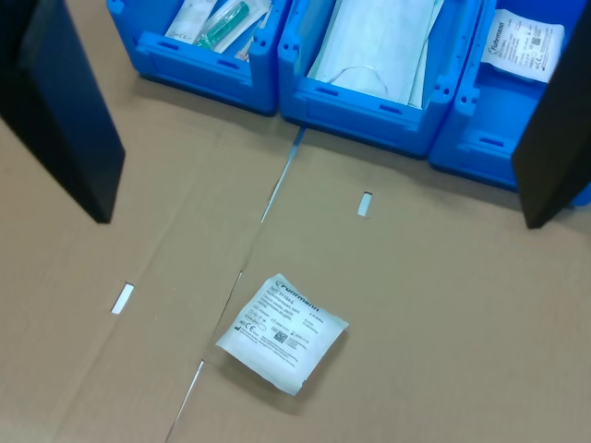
Range to pixel (473, 181)? Answer in a sentence.
Pixel (473, 181) appears at a camera distance of 21.6 inches.
Tell me how far into the scene the cotton packet located at (283, 331) sits, measured from the camera. Answer in a sentence.
Along the camera's viewing axis, the cotton packet located at (283, 331) is 16.8 inches out.
From the camera's point of view, which is nearer: pixel (96, 342) or pixel (125, 85)? Answer in a sentence.
Of pixel (96, 342) and pixel (125, 85), nearest the camera position is pixel (96, 342).
Is pixel (94, 179) at a shallower depth than pixel (355, 119)?
Yes.
What distance separates pixel (390, 305) from the camera? Answer in a sentence.
The camera is separated from pixel (390, 305) by 18.7 inches.
